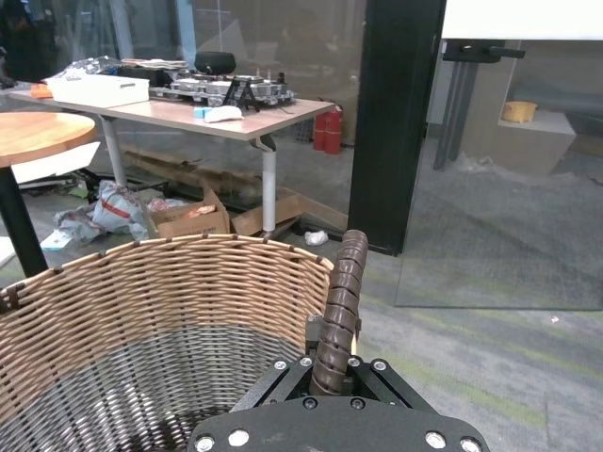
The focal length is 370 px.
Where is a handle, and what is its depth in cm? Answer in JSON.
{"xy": [340, 319], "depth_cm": 14.1}
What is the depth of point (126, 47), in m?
2.38
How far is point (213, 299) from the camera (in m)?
0.43
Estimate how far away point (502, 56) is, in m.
1.08
